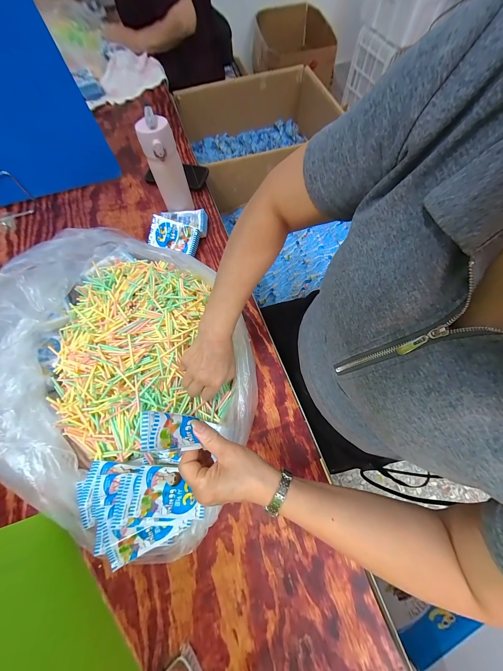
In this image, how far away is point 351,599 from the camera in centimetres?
34.6

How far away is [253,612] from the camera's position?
1.121 feet

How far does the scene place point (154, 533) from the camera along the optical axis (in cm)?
35.5

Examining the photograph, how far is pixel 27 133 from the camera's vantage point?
2.309ft

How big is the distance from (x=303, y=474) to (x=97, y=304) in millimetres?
483

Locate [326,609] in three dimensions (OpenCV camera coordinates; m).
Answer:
(0.106, 0.387, 0.340)

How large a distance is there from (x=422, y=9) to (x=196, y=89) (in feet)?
3.76

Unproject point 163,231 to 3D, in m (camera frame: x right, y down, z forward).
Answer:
(-0.202, -0.237, 0.551)

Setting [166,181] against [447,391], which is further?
[166,181]

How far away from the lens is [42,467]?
355mm

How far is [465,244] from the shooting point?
14.2 centimetres

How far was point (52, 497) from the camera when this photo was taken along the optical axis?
35.5cm

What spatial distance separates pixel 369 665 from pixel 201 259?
0.73 m

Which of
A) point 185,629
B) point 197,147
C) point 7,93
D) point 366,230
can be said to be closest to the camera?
point 366,230

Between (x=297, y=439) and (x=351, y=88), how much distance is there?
7.394 feet

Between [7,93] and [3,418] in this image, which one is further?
[7,93]

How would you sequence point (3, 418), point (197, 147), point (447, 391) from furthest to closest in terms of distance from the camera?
point (197, 147), point (3, 418), point (447, 391)

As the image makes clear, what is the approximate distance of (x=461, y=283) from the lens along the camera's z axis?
0.541 feet

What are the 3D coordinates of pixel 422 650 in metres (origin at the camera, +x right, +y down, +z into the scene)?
(0.362, 0.667, 0.510)

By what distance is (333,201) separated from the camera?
25.2 cm

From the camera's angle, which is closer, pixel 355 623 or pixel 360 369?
pixel 360 369

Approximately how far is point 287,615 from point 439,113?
573mm

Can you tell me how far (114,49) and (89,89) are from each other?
1.267 feet
